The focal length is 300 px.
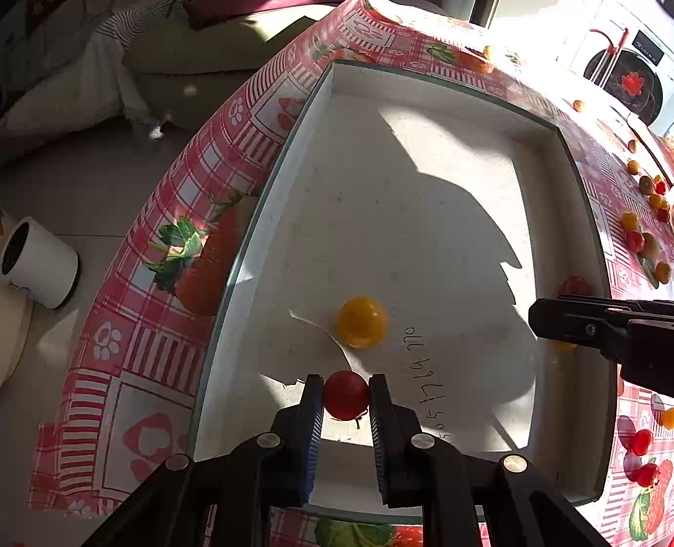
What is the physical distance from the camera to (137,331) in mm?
124

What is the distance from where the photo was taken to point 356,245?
0.169 metres

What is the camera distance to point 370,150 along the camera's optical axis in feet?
0.665

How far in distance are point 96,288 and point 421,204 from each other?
40.38 inches

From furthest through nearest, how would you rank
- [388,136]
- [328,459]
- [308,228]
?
[388,136] → [308,228] → [328,459]

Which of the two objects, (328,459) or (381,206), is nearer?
(328,459)

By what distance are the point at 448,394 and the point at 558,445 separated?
8.7cm

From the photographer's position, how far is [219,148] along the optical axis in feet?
0.533

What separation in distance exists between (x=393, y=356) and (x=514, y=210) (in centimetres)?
14.2

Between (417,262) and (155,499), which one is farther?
(417,262)

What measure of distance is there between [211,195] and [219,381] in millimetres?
105

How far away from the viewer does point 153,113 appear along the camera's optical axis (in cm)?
84.6

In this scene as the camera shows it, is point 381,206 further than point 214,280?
Yes

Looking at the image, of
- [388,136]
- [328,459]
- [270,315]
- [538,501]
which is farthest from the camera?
[388,136]

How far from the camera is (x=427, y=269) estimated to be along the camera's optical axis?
0.536 feet

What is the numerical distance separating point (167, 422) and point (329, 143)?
8.06 inches

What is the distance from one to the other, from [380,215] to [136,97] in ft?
3.799

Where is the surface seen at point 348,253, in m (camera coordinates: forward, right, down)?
(0.166, 0.006, -0.011)

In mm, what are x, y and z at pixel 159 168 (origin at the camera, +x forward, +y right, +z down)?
(966, -681, -421)

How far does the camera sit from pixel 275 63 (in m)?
0.184

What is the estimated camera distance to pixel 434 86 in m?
0.209

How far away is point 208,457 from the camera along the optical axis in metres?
0.108

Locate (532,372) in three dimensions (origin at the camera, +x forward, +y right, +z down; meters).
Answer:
(0.139, 0.113, 0.054)
